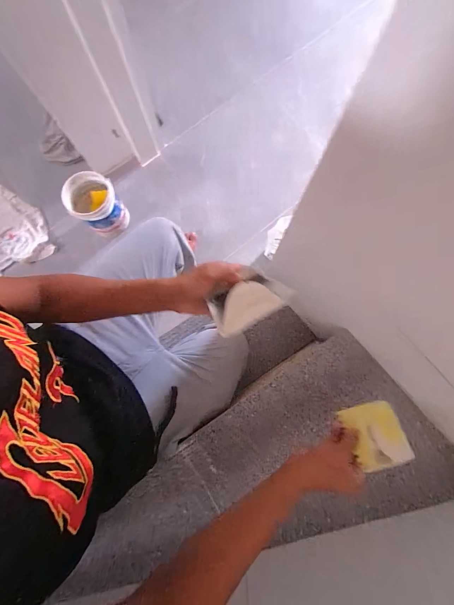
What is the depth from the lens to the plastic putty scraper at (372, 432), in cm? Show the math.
Edges: (361, 404), (391, 468)
Actual size across the view ≈ 10.6 cm
Size in the image = sqrt((391 - 361)^2 + (468 - 404)^2) = 71 px
Focal length ≈ 260 px
Depth = focal length * actual size / size in the image = 260 * 10.6 / 71 = 38.8 cm
